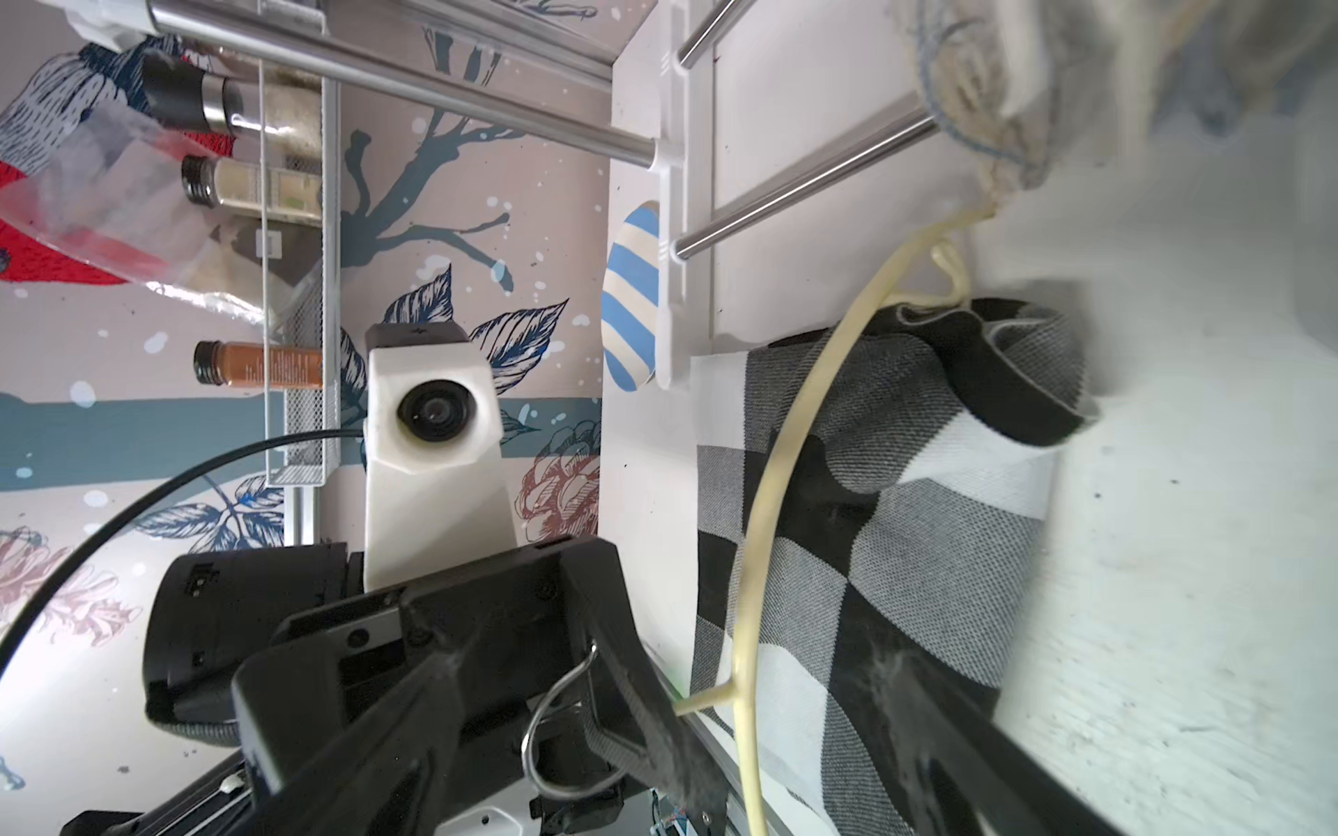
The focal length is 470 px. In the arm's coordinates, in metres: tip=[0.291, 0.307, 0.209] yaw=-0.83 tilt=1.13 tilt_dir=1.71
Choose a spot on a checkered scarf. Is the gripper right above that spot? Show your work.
Checkered scarf: at (913, 512)
Going straight down, the gripper lands at: (1093, 568)
Error right in the image ≈ -0.064 m
Error up in the image ≈ 0.016 m
Image right, in the arm's axes = (cos(yaw), sin(yaw)) = (cos(-0.83), sin(-0.83)) = (0.675, -0.738)
Image up, in the arm's axes = (-sin(yaw), cos(yaw)) = (0.738, 0.675)
Move = error right × image right + error up × image up = -0.064 × (0.675, -0.738) + 0.016 × (0.738, 0.675) = (-0.031, 0.058) m
Target = tip + move = (0.291, 0.307) + (-0.031, 0.058) = (0.260, 0.365) m
Distance to move = √((-0.031)² + 0.058²) = 0.066 m
Lined up (within 0.02 m)? 0.066 ≥ 0.02, so no
